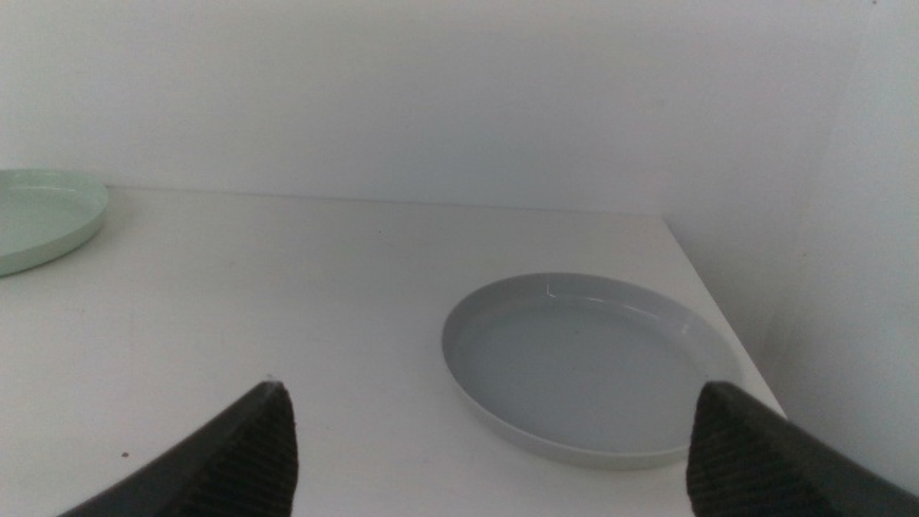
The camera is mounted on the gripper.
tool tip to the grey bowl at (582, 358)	314 millimetres.
